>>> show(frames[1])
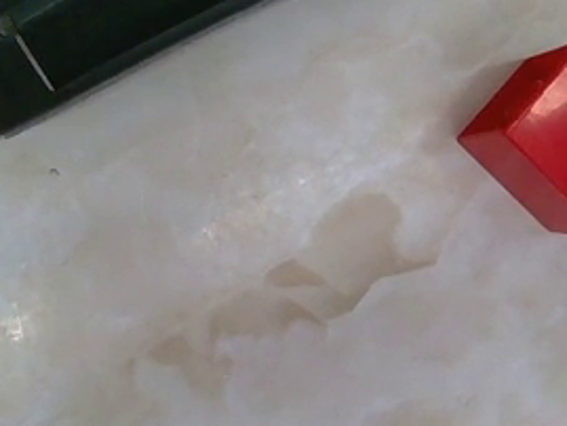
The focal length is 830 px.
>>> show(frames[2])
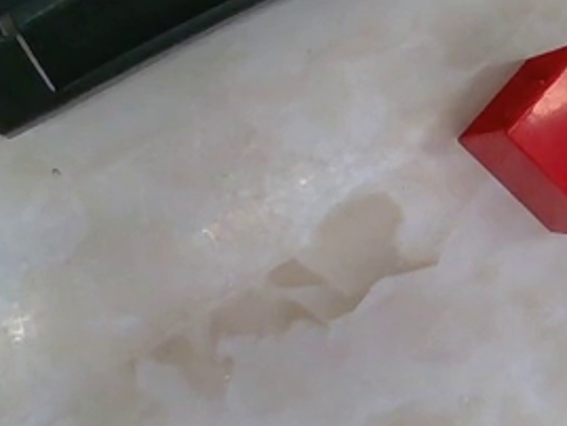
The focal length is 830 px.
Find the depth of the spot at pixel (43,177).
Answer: about 8.3 in
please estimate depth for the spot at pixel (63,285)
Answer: about 8.4 in
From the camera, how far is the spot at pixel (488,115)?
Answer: about 8.6 in
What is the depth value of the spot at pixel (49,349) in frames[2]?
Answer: about 8.4 in
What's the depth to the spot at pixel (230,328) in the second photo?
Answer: about 8.6 in
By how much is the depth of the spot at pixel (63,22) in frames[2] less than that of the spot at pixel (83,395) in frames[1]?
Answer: 1.7 in
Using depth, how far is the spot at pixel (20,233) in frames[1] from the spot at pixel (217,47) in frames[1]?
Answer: about 2.7 in
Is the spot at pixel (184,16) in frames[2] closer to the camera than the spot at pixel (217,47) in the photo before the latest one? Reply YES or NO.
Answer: YES
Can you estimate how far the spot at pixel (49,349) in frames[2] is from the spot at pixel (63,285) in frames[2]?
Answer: about 0.7 in
